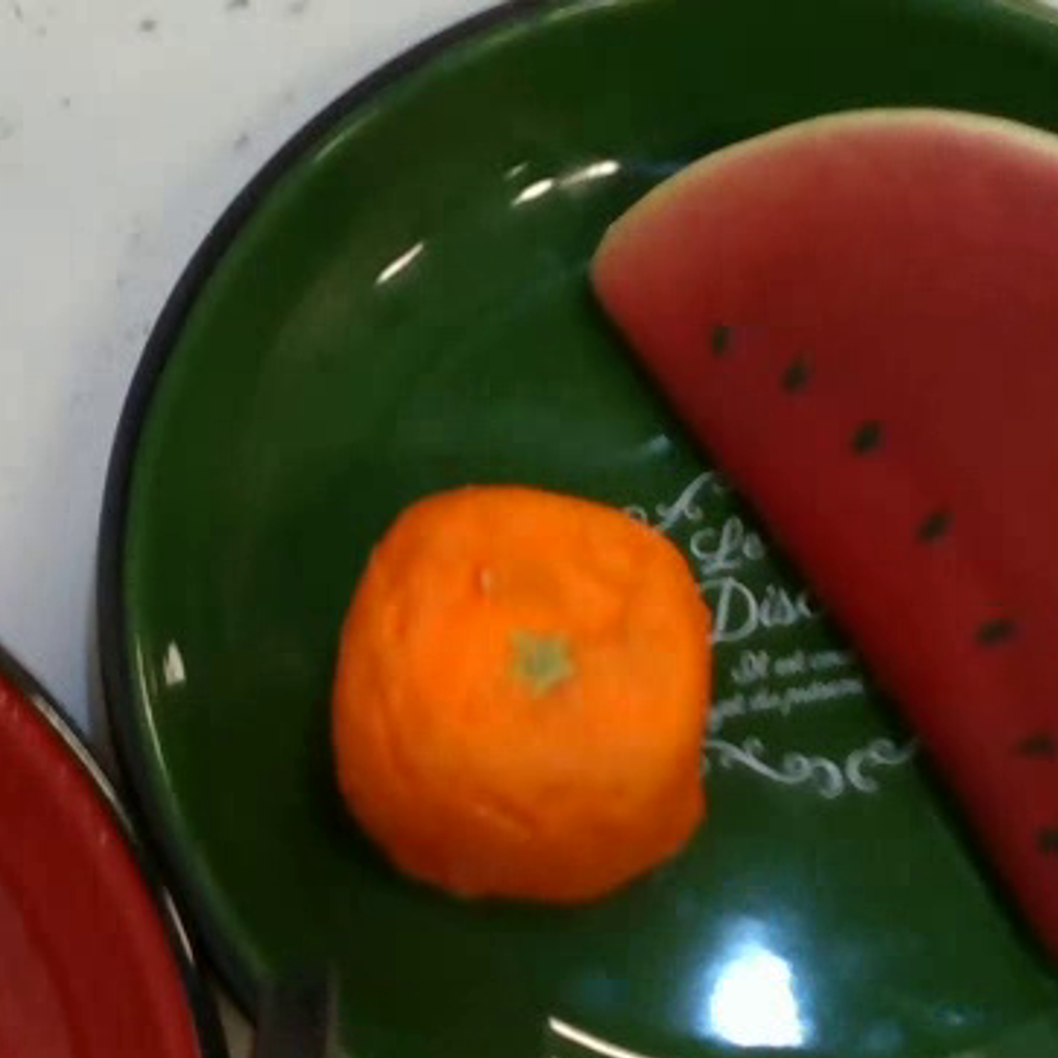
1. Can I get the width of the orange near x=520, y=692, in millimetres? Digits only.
56
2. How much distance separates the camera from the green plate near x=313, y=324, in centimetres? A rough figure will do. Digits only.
32
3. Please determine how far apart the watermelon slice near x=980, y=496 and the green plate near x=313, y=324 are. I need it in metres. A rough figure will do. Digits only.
0.12
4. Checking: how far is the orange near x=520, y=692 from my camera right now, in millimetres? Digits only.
255
